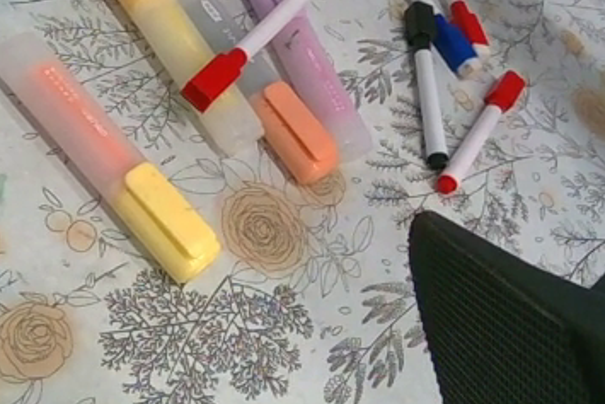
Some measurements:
**Question:** Would you mind estimating how wide the yellow cap at (152, 205) is?
**Answer:** 2.3 centimetres

**Question:** Would you mind estimating how wide the yellow highlighter at (121, 174) is?
**Answer:** 2.2 centimetres

**Question:** Estimate which is larger: the yellow cap at (152, 205) or the yellow highlighter at (121, 174).
**Answer:** the yellow highlighter

